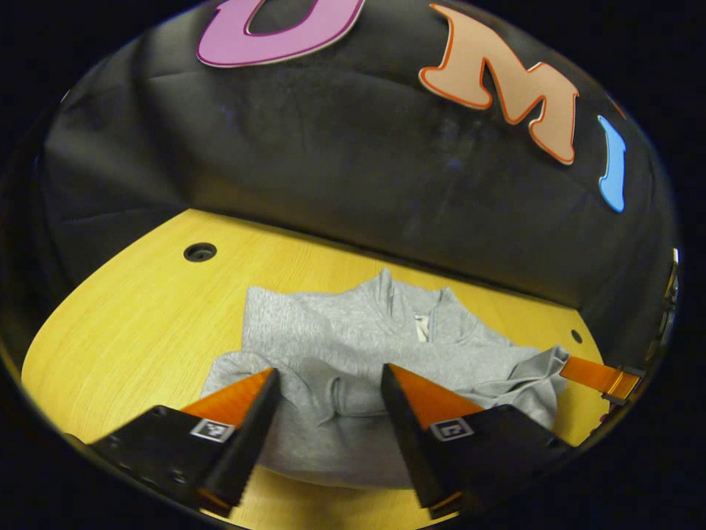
Does this frame include the yellow wood-grain tabletop? Answer yes or no. Answer: yes
Estimate how far the surface at [371, 338] lies from the surface at [167, 238] in the physical scene. Round it. Tell me briefly. Answer: 14 inches or so.
Tell me the distance between the camera and the black cloth wall seen at [332, 170]. Round it. Answer in a sentence. (Use 'none' if it's out of view.) Answer: The camera is 12 inches from the black cloth wall seen at [332, 170].
